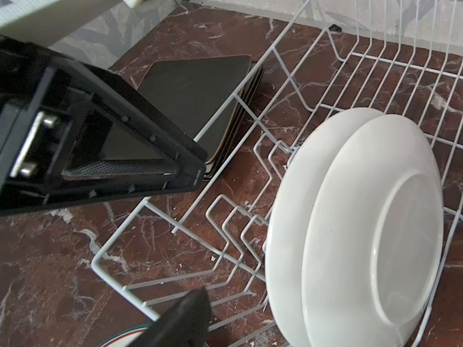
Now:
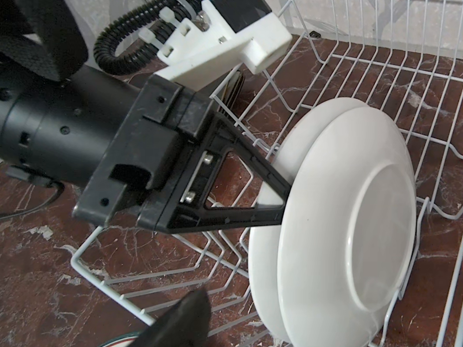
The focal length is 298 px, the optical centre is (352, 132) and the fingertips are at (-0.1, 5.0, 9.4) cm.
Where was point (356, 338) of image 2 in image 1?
out of view
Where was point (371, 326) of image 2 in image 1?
[395, 341]
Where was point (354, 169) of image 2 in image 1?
[381, 179]
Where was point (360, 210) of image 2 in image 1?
[385, 221]
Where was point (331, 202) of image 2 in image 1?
[357, 213]
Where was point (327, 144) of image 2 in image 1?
[354, 153]
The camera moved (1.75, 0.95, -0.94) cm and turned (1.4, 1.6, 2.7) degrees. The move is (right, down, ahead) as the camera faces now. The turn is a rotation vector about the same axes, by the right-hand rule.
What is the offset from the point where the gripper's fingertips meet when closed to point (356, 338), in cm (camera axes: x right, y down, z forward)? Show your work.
Match in image 1: out of view, so can't triangulate
Depth by eye: about 23.0 cm
Right of the camera: about 0.4 cm
Down from the camera: about 14.9 cm
Offset = (right, down, depth) - fingertips = (0.4, 14.9, 23.0) - (-0.1, 5.0, 9.4) = (0.5, 9.9, 13.6) cm
Between the fingers? no
